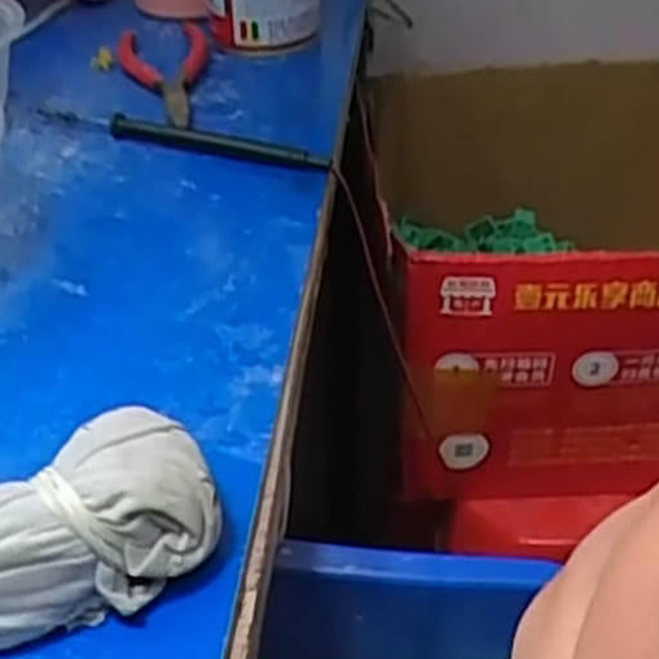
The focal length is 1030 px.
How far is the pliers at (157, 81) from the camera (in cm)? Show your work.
Edges: (184, 22), (184, 128)
Actual size across the view ≈ 5.8 cm
Size in the image = 128 - 22 = 106 px
Depth = focal length · actual size / size in the image = 1030 · 5.8 / 106 = 56.4 cm
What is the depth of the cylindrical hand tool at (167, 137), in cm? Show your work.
Edges: (38, 111), (332, 163)
Actual size across the view ≈ 14.4 cm
Size in the image = √((332 - 38)² + (163 - 111)²) = 299 px
Depth = focal length · actual size / size in the image = 1030 · 14.4 / 299 = 49.6 cm
